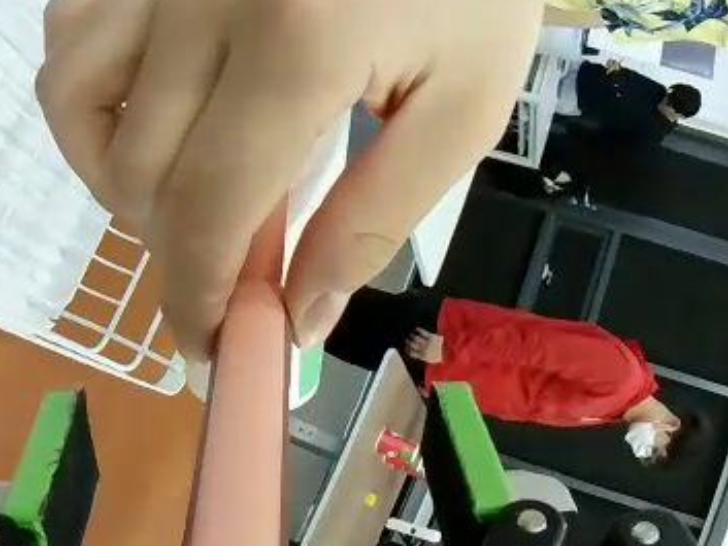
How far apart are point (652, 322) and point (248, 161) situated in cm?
499.4

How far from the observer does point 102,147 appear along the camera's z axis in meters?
0.180

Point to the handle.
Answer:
[240,491]

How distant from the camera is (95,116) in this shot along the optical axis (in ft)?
0.582

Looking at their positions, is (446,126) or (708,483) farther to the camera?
(708,483)

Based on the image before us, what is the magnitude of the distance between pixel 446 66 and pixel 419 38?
11 mm

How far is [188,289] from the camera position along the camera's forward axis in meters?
0.175

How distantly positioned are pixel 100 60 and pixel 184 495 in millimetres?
807

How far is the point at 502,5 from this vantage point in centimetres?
17.9

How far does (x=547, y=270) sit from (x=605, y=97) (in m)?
1.242

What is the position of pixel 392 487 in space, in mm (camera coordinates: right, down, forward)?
(118, 777, 2651)

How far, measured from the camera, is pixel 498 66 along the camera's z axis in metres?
0.181

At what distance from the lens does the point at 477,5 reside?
0.175 metres

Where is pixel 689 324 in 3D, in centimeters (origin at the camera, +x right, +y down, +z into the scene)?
(216.6, 36.6, 465.3)

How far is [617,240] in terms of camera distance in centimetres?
501.6

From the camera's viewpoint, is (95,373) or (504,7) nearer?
(504,7)

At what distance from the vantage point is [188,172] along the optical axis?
16.6 cm

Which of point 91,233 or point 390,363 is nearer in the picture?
point 91,233
